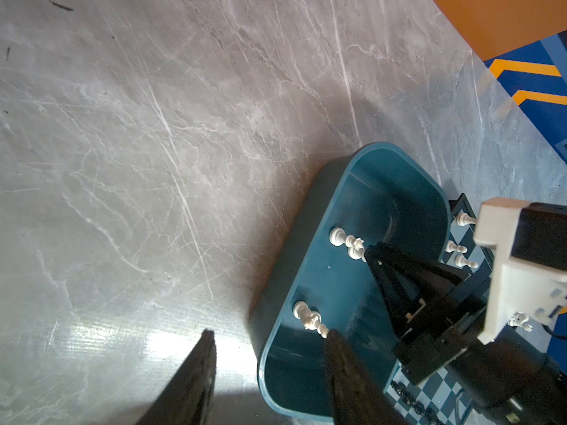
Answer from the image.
Looking at the surface at (383, 259) and the surface at (497, 94), the one further back is the surface at (497, 94).
The surface at (383, 259) and the surface at (497, 94) are 37 cm apart.
The vector from the surface at (63, 24) to the surface at (149, 62) has a length of 6 cm.
